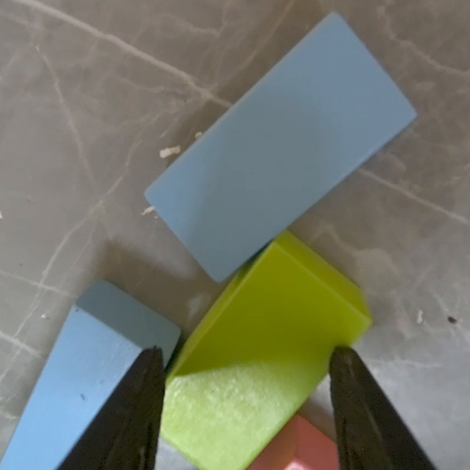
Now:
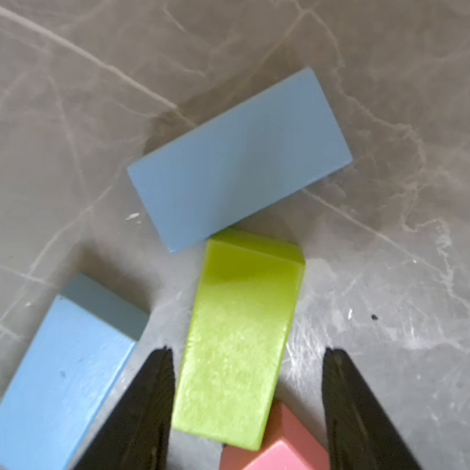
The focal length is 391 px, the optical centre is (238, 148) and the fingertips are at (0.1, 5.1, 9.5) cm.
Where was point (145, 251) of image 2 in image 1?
[165, 250]
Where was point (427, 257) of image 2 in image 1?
out of view
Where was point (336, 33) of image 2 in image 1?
out of view
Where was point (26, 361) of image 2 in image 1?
[42, 379]
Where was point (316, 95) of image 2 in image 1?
[354, 46]
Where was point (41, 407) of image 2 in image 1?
[60, 432]
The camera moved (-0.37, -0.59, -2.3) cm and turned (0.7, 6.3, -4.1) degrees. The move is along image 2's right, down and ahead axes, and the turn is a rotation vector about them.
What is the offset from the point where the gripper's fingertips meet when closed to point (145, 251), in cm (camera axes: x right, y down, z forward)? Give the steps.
In image 1: (165, 250)
Lens distortion: small
Corrected for the turn = (165, 250) rotated by (-0.7, -6.3, 4.1) degrees = (111, 251)
Shift in x = 111 − 145 = -34 px
Pixels from centre = 111 − 238 = -127 px
Depth = (focal length × move right − pixels from centre × move ahead) ÷ shift = (391 × (-0.37) − (-127) × (-2.3)) ÷ (-34) = (-144.67 − 292.1) ÷ (-34) = -436.77 ÷ (-34) = 12.8 cm
Right of the camera ≈ -3.1 cm
Down from the camera ≈ 3.2 cm
Offset = (right, down, depth) − fingertips = (-3.1, 3.2, 12.8) − (0.1, 5.1, 9.5) = (-3.2, -1.9, 3.3) cm
If I closed now, would that point be between the fingertips? no
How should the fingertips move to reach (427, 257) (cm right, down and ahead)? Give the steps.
In image 1: out of view, so can't triangulate
Estimated depth ≈ 13.0 cm
Right of the camera ≈ 6.2 cm
Down from the camera ≈ 3.4 cm
Offset = (right, down, depth) − fingertips = (6.2, 3.4, 13.0) − (0.1, 5.1, 9.5) = (6.1, -1.7, 3.5) cm
If I closed now, would that point be between the fingertips? no
